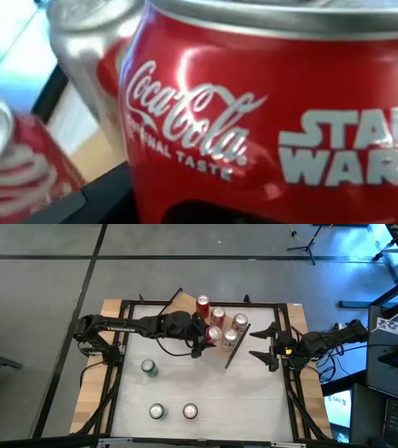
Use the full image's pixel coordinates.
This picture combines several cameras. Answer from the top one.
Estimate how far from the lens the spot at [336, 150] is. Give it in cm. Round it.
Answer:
5 cm
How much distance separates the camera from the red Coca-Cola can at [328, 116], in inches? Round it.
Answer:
2 in
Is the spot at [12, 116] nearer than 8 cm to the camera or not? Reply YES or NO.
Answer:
NO
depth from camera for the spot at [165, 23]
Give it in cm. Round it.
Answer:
6 cm
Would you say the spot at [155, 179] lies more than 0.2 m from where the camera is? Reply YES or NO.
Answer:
NO
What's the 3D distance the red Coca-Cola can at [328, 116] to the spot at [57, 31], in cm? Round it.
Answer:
19 cm
